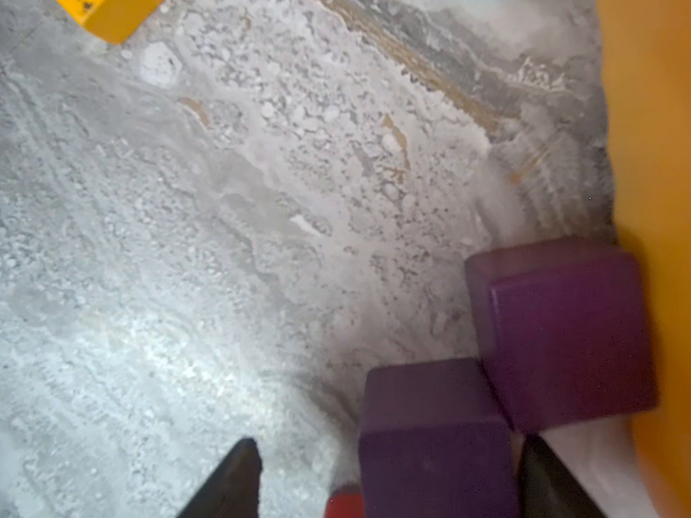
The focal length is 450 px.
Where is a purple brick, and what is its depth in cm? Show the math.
Location: (437, 480)
Opposite edges: (361, 480), (512, 463)
Span in the image = sqrt((512 - 361)**2 + (480 - 463)**2) = 152 px
Actual span ~ 2.9 cm
Distance from the camera = focal length * actual span / span in the image = 450 * 2.9 / 152 = 8.6 cm
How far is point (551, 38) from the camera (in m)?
0.112
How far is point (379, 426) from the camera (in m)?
0.089
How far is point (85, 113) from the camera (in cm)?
11.5
